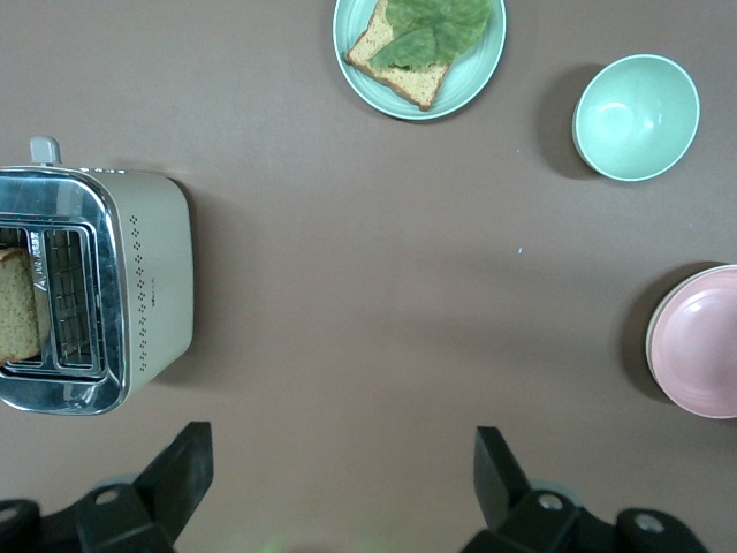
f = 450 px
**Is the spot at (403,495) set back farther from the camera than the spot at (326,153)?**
yes

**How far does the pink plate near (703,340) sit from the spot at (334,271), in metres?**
0.488

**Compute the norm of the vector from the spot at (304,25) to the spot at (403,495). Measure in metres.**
0.649

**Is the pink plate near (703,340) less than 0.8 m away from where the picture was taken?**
yes

